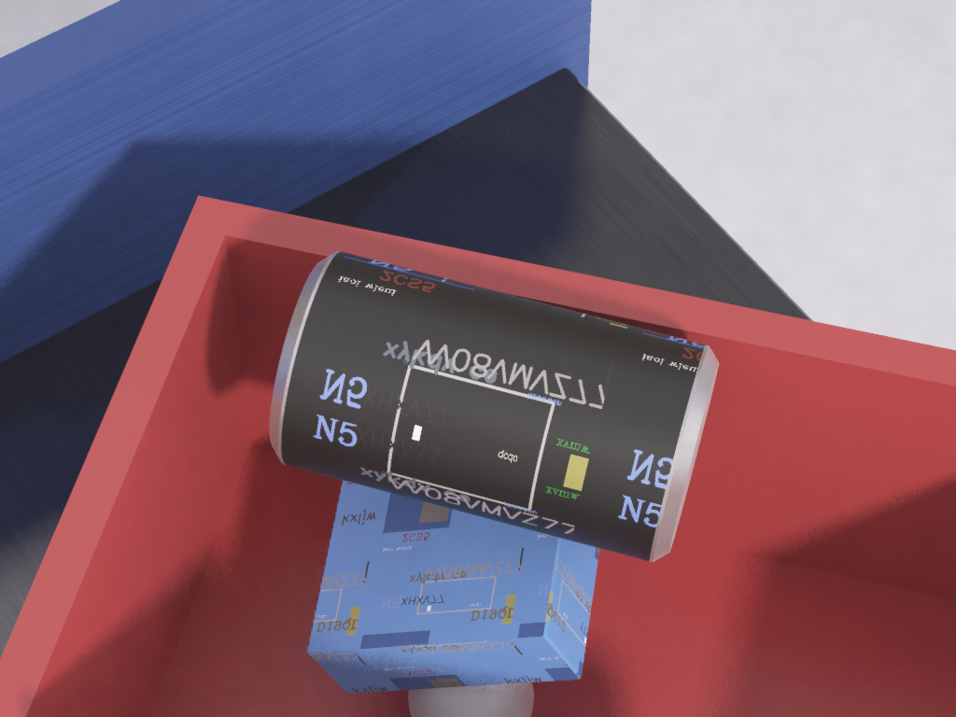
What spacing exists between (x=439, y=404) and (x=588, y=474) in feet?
0.15

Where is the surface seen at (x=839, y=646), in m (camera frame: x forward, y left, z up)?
(0.852, -0.120, -0.095)

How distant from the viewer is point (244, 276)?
82.1 cm

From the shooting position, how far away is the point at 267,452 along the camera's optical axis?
0.90m

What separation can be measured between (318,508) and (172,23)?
172 millimetres

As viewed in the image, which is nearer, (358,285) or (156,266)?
(358,285)

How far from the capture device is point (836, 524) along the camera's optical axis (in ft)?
2.77

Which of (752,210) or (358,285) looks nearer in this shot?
(358,285)

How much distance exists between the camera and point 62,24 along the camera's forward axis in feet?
6.95

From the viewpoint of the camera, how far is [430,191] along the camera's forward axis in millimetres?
973

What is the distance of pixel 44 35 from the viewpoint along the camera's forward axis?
2.11 meters

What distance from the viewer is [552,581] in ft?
2.53

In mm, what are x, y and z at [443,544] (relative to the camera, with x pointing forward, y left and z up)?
(795, 11, -57)

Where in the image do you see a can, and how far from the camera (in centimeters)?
[491,404], 73.4 centimeters

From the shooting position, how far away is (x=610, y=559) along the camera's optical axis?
87.2 centimetres

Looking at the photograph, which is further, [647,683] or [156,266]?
[156,266]

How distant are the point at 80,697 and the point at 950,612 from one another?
0.29m

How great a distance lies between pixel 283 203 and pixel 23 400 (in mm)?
123
